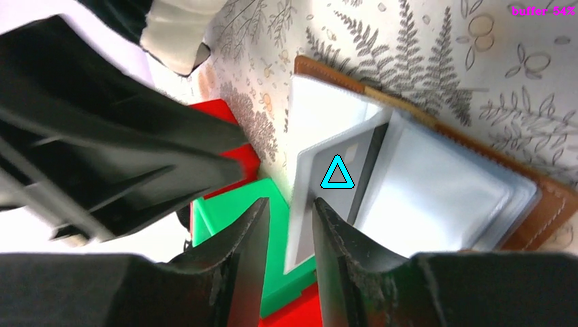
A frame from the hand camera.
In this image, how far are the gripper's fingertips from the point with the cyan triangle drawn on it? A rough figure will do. 0.03 meters.
